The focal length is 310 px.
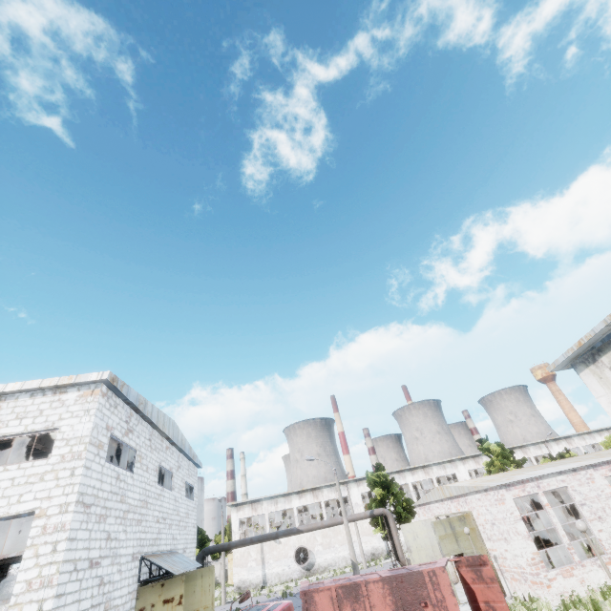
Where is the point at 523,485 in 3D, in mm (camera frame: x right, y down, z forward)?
(12474, 10290, 17469)

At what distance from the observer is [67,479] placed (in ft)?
33.0

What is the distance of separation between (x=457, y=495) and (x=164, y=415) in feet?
65.5

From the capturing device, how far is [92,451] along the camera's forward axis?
35.9ft

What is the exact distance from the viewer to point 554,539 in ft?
86.3

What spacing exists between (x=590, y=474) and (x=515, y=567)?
713cm

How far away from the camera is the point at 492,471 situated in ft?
109

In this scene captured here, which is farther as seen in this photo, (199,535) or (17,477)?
(199,535)

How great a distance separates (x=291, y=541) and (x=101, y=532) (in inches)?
1560

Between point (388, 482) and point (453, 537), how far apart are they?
500 inches

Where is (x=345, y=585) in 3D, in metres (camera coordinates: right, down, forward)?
(1.44, 10.22, 11.14)

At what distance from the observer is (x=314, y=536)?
1672 inches

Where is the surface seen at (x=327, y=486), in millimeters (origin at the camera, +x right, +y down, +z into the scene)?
(3394, 27370, 46219)

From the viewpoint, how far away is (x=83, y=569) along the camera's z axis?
9.80m

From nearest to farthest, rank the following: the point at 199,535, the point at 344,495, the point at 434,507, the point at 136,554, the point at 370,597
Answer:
the point at 370,597 < the point at 136,554 < the point at 434,507 < the point at 344,495 < the point at 199,535

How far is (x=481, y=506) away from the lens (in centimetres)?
1848

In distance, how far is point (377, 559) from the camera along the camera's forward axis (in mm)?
40031

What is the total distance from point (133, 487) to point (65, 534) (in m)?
4.89

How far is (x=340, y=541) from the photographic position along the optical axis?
4228cm

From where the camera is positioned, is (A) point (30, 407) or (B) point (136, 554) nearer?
(A) point (30, 407)

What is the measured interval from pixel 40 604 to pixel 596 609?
2049cm

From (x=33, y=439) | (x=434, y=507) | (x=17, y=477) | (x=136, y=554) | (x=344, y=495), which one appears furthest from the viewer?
(x=344, y=495)

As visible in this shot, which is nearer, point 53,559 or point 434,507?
point 53,559
